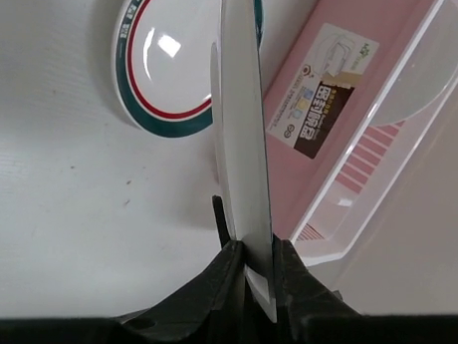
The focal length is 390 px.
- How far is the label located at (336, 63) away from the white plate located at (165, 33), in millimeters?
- Approx. 203 mm
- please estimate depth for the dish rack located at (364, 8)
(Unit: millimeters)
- Approx. 445 mm
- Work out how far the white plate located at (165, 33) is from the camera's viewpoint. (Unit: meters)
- Approx. 0.344 m
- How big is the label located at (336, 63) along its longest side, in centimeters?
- Approx. 14.8 cm
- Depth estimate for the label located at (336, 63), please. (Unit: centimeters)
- Approx. 45.6 cm
